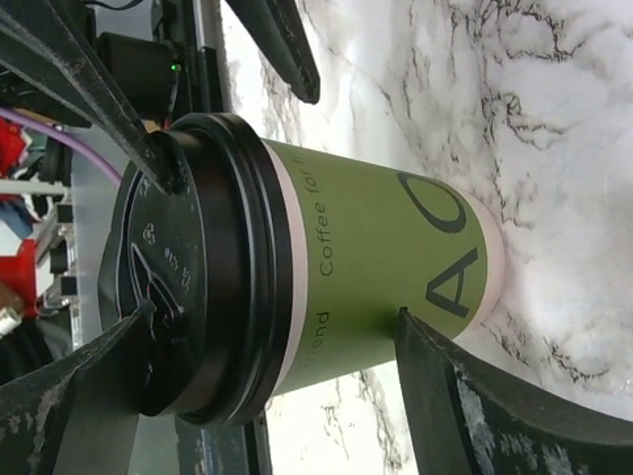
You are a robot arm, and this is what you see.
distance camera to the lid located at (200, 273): 11.4 centimeters.
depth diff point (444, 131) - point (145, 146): 8.5 centimeters.
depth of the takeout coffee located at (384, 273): 14.0 centimeters.
